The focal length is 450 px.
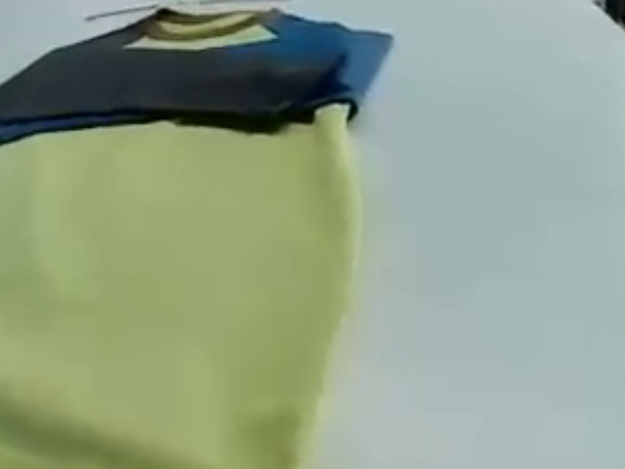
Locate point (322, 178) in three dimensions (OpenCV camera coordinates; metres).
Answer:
(0.005, -0.026, 0.213)

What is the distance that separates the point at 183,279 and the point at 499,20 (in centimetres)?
45.7

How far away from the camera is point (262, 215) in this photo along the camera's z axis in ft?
0.641

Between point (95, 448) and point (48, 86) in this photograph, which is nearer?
point (95, 448)

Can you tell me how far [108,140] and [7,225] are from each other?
0.267 feet

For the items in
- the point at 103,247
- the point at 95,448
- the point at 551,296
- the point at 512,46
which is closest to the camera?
the point at 95,448

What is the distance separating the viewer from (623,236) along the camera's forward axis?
0.626 ft

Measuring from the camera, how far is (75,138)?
260 mm

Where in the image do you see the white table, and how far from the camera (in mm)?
(576, 277), 171 mm

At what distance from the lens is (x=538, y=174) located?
0.729 feet

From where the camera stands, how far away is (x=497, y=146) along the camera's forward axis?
0.785 feet

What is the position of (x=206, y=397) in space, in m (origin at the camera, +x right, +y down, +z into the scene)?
(-0.033, 0.050, 0.130)

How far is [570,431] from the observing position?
0.405 ft

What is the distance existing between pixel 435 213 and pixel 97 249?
151 mm

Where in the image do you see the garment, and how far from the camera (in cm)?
(127, 298), 16.1 cm

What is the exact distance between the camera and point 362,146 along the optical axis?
23.4cm

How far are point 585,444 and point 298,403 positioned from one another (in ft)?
0.327

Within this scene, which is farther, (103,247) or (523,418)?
(103,247)

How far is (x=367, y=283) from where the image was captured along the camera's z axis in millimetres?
168
